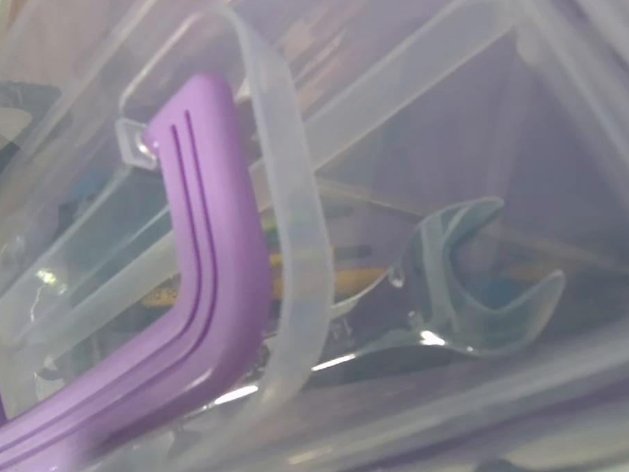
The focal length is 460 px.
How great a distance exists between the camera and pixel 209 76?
0.088 meters

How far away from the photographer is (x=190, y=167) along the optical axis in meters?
0.087

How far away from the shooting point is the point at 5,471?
0.117m

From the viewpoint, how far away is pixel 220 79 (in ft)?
0.288

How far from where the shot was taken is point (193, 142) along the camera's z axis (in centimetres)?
8.6

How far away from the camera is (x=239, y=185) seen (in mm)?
85
